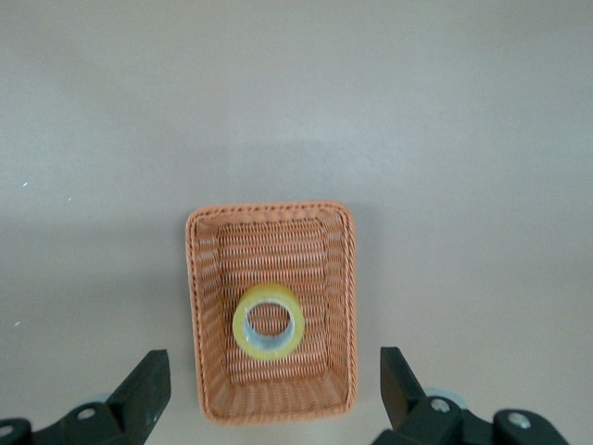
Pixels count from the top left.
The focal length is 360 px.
depth of the spot at (427, 410)
Answer:
10.2 centimeters
depth of the spot at (171, 399)
Answer:
60.0 centimeters
depth of the spot at (577, 273)
Answer:
61.4 centimeters
depth of the spot at (410, 108)
Answer:
56.9 centimeters
depth of the spot at (91, 287)
Answer:
57.4 centimeters
